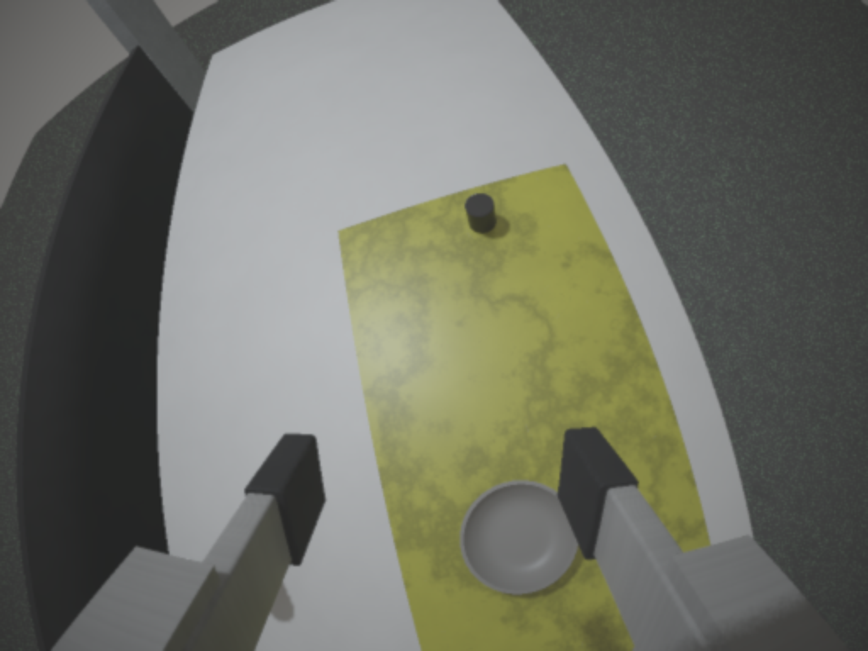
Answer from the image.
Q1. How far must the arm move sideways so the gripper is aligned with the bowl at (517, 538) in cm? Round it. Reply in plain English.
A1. Roughly 7cm to the right.

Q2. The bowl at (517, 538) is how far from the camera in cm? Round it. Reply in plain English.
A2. Looks like 31cm.

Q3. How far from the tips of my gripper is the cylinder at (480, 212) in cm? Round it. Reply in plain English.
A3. Approximately 31cm.

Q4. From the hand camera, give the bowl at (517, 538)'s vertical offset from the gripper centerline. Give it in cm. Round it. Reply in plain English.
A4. 17cm down.

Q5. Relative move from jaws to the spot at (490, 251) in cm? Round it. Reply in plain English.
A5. It's 5cm to the right, 5cm up and 31cm forward.

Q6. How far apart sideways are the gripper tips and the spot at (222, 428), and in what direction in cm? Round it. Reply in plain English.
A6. Probably 22cm to the left.

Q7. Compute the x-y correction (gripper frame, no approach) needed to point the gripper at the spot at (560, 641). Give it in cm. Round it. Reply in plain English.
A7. Move 10cm to the right and 25cm down to align with the spot at (560, 641).

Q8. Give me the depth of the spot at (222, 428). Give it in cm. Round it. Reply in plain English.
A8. About 40cm from the camera.

